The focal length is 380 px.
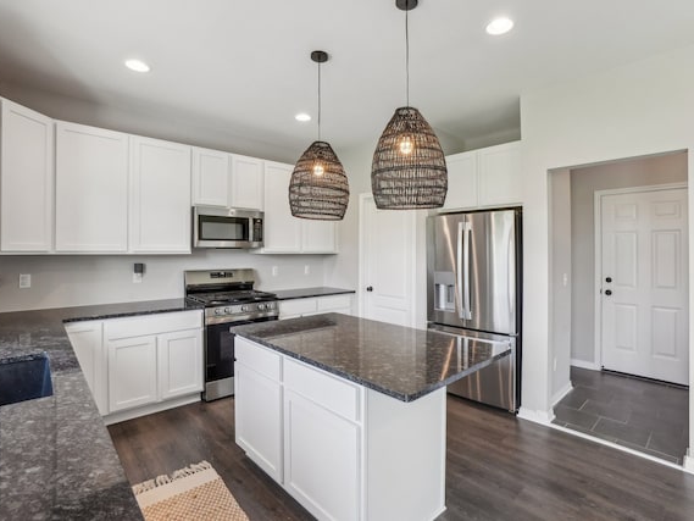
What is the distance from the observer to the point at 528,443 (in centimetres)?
271

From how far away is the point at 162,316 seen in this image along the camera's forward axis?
317 cm

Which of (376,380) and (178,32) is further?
(178,32)

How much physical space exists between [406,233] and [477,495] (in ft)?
8.25

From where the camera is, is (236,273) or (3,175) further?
(236,273)

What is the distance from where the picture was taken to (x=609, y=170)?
4.14 m

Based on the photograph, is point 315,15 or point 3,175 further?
point 3,175

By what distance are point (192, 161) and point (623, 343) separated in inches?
194

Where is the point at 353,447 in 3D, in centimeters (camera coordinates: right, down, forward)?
(3, 82, 166)

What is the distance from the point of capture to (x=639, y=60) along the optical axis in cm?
254

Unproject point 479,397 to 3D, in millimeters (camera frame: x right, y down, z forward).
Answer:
(1202, 1233, 3385)

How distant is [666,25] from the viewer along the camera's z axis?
2.15m

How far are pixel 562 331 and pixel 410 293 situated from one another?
4.88ft

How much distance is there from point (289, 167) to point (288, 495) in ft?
10.8

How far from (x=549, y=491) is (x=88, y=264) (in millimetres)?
3850

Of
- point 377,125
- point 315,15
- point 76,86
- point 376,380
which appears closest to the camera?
point 376,380

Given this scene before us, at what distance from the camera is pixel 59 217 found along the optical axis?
2.91 meters

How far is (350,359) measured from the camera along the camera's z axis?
1786 mm

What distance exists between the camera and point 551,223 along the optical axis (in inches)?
123

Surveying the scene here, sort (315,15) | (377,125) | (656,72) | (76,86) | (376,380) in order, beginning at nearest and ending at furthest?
(376,380) < (315,15) < (656,72) < (76,86) < (377,125)

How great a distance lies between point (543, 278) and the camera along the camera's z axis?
9.89 feet

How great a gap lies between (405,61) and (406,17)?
0.49 m

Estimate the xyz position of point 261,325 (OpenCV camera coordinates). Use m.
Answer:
(-0.57, 0.43, 2.54)
